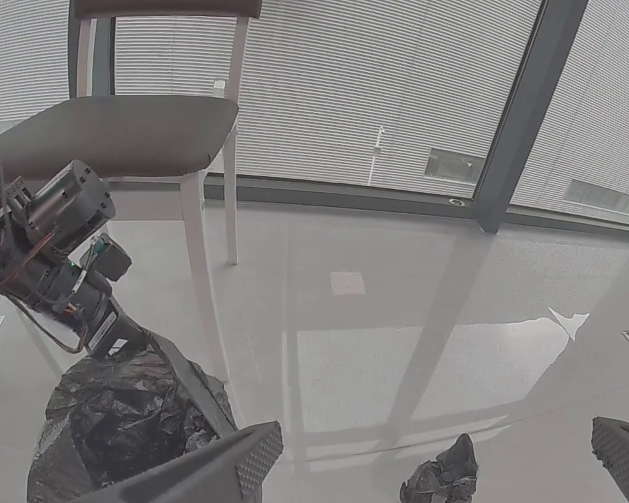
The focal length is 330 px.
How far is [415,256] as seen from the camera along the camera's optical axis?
104.4 centimetres

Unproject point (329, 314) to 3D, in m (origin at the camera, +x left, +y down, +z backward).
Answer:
(-0.034, 0.153, -0.817)

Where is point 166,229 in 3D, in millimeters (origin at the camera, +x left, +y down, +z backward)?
(468, -68, -1061)

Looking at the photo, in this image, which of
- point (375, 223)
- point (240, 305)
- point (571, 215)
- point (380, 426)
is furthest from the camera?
point (571, 215)

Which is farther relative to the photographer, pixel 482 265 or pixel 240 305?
pixel 482 265

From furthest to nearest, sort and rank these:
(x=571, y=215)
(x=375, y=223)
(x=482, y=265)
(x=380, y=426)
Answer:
(x=571, y=215), (x=375, y=223), (x=482, y=265), (x=380, y=426)

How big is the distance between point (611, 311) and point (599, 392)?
1.491 ft

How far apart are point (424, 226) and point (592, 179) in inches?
38.34

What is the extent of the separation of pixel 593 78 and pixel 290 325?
1.50 m

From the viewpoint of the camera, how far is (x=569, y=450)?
1.567 feet

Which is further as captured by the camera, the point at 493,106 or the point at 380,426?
the point at 493,106

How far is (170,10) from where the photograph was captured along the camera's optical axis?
570 millimetres

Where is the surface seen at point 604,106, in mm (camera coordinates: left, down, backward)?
(-1232, -691, -1021)

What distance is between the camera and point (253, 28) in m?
0.98

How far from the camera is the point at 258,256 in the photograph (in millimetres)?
988

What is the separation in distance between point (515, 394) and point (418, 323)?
297 millimetres

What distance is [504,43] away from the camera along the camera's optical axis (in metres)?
0.96

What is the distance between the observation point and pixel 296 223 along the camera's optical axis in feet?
3.77

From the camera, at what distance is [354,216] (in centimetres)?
122.3

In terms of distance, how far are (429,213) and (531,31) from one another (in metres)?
0.83

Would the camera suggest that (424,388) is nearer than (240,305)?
Yes

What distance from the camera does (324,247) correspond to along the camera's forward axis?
1048 mm

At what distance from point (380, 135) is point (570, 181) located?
973 millimetres
